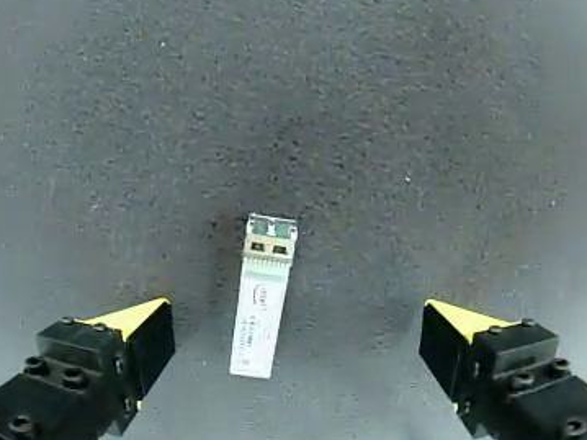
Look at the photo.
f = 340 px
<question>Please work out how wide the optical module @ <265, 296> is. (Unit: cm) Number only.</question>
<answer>1.3</answer>
